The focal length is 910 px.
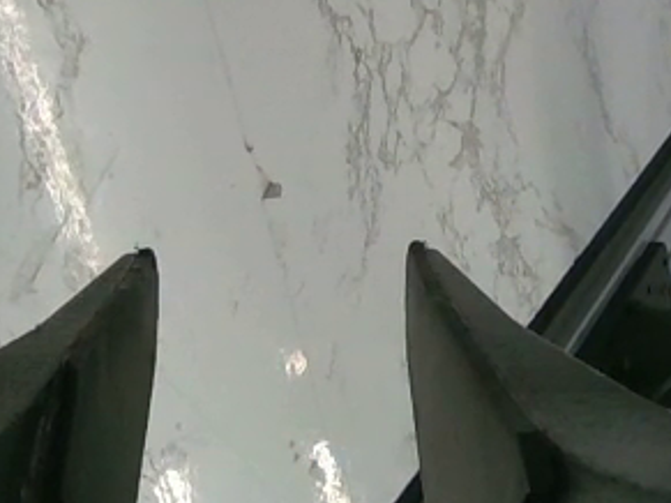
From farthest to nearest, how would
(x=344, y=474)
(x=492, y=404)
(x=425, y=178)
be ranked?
(x=425, y=178) → (x=344, y=474) → (x=492, y=404)

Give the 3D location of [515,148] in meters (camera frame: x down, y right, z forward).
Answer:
(-0.055, 0.094, 0.479)

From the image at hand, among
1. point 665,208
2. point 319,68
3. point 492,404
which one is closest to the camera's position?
point 492,404

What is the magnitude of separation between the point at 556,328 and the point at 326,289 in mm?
220

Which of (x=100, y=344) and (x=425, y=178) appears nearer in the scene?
(x=100, y=344)

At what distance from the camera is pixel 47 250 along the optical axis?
243 mm

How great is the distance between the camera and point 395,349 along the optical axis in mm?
390

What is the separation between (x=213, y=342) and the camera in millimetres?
299

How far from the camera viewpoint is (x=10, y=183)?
0.23 m

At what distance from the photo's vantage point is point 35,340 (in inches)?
4.04

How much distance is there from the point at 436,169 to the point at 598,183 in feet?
0.67

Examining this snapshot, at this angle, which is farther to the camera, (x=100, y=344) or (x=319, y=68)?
(x=319, y=68)

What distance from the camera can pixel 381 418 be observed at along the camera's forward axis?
38.4cm

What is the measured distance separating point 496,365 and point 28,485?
48 mm

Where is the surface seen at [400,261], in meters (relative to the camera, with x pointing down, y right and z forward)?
(0.004, 0.027, 0.390)

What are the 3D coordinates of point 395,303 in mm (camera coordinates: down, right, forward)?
(21, 25, 388)

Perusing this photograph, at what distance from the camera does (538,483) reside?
7.3 centimetres

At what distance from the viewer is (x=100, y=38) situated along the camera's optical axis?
0.25 m

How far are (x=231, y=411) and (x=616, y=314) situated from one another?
1.139 feet

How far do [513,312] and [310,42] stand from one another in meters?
0.21

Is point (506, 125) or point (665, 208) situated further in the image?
point (665, 208)

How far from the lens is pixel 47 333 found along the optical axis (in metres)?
0.11

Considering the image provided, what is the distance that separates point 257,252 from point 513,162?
0.21 metres
